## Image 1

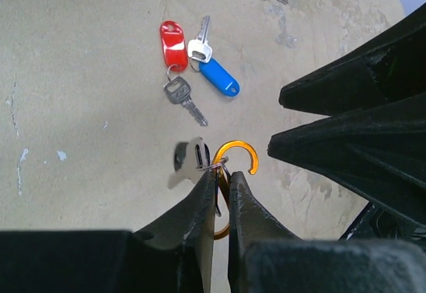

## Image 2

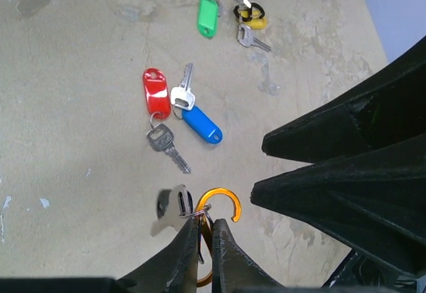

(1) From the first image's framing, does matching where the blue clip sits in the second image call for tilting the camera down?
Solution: no
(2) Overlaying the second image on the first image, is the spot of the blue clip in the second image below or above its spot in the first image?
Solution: below
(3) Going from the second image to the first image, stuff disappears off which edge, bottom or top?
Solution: top
